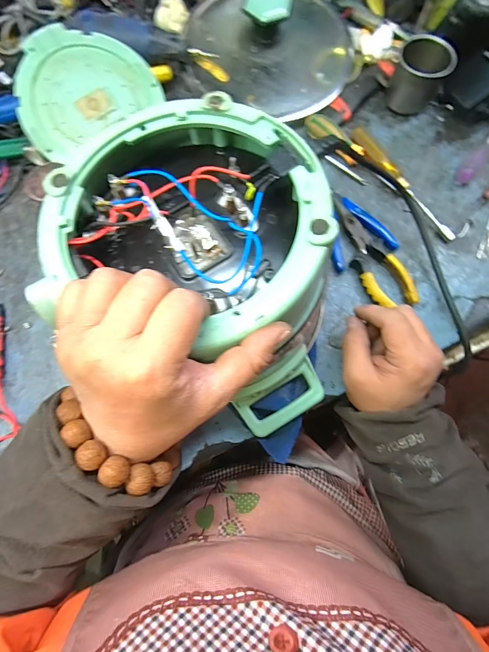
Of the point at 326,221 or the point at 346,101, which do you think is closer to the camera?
the point at 326,221

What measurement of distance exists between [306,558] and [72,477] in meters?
0.183

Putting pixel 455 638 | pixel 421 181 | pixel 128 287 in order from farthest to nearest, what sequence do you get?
pixel 421 181
pixel 455 638
pixel 128 287

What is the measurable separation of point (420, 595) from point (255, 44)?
0.638 meters

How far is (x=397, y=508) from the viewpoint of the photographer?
32.3 cm

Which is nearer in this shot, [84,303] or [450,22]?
[84,303]

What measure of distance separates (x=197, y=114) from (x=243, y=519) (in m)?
0.371

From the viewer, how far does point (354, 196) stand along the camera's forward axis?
42.1cm

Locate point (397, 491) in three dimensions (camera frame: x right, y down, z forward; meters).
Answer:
(0.150, 0.161, 0.318)

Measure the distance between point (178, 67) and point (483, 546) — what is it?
662 mm

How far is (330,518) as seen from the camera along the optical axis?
33.4cm

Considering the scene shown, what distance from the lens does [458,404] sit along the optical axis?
39.34 inches

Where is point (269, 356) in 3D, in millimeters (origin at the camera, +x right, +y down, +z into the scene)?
(15, 19, 201)

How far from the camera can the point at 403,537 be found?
0.324 meters

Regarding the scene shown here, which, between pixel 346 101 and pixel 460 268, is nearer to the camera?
pixel 460 268

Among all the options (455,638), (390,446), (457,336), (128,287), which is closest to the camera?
(128,287)

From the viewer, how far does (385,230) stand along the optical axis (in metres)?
0.394

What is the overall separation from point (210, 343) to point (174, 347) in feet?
0.120

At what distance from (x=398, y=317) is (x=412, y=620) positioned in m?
0.227

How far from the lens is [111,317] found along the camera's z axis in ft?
0.578

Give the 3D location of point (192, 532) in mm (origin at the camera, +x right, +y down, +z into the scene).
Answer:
(-52, 205, 322)

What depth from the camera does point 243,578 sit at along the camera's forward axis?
223 millimetres

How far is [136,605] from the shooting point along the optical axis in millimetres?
212
